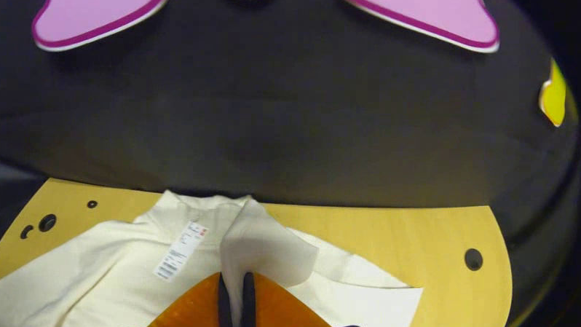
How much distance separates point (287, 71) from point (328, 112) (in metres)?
0.059

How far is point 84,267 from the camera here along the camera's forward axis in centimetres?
22.3

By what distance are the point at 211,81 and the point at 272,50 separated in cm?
5.6

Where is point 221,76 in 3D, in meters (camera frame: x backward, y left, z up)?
(-0.164, 0.049, 0.076)

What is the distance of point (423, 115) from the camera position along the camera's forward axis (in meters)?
0.208

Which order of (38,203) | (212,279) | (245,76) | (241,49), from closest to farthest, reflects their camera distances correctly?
(212,279), (241,49), (245,76), (38,203)

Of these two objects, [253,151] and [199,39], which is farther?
[253,151]

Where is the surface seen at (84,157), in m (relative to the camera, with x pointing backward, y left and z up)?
(-0.251, 0.304, 0.014)

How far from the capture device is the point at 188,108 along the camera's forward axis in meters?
0.190

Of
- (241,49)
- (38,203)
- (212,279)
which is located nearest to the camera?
(212,279)

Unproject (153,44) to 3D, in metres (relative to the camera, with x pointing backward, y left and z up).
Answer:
(-0.127, 0.090, 0.100)

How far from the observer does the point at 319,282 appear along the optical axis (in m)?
0.275

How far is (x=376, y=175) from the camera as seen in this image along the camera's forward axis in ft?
1.001

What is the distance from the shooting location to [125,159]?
260mm

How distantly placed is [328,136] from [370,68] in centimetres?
9.2

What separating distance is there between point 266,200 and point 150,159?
0.657 feet

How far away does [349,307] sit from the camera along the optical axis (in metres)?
0.251

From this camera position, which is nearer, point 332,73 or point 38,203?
point 332,73

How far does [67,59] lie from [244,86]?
16.1cm

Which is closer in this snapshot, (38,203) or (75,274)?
(75,274)

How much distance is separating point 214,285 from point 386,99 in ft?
0.683

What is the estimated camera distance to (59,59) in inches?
4.19

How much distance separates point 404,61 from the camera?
0.158 meters
